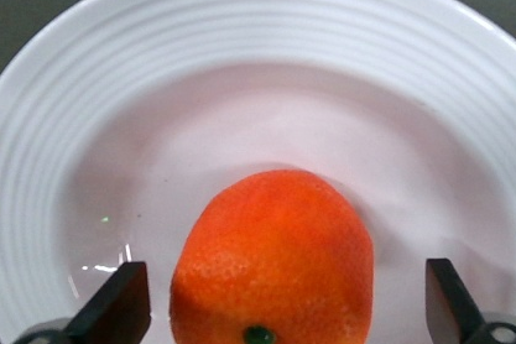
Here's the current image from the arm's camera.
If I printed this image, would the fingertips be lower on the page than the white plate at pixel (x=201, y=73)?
Yes
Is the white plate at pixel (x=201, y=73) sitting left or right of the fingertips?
Left
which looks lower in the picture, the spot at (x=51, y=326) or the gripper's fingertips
The spot at (x=51, y=326)
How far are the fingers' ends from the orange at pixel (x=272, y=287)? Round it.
About 4 cm
